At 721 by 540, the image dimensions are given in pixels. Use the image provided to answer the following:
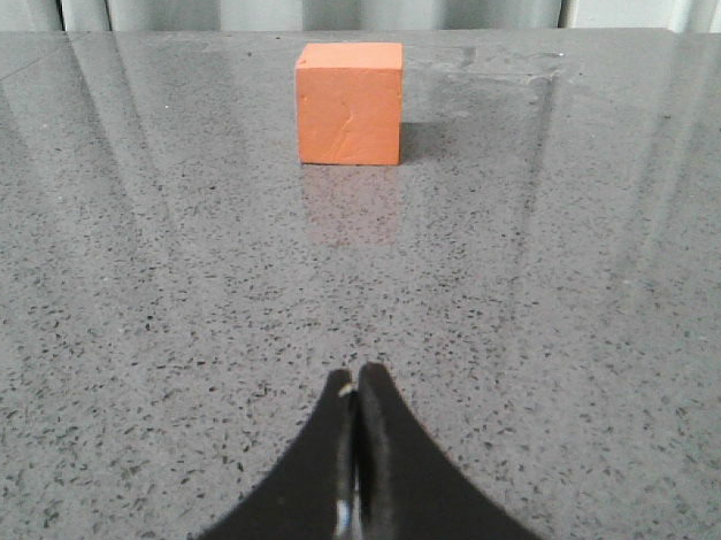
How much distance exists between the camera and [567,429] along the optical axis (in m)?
0.181

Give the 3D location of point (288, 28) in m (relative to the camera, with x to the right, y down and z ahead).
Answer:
(-0.086, -0.287, 0.667)

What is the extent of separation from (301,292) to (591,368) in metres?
0.116

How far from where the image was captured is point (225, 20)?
0.663 metres

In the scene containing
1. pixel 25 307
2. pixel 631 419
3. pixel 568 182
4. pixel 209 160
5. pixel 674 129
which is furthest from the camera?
pixel 674 129

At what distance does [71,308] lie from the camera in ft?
0.764

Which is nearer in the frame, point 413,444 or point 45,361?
point 413,444

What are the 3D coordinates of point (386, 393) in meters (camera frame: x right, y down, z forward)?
(0.005, 0.022, 0.100)

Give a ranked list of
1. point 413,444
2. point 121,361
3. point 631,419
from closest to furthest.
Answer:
point 413,444 < point 631,419 < point 121,361

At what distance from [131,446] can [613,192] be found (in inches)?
10.67

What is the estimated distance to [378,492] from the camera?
0.240 feet

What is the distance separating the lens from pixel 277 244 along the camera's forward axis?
273 mm

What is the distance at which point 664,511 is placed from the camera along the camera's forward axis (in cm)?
15.8

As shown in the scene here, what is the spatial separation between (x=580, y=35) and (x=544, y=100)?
9.51 inches

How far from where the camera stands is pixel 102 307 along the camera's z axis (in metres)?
0.233

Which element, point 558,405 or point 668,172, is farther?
point 668,172

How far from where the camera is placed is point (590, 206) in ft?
0.997

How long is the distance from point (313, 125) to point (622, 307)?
198 millimetres

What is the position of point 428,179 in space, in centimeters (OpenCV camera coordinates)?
(4.0, -5.3, 33.2)

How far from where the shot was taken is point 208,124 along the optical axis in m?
0.410

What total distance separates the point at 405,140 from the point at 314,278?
0.560 ft

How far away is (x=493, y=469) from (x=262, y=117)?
325mm

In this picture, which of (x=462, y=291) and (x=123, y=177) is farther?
(x=123, y=177)
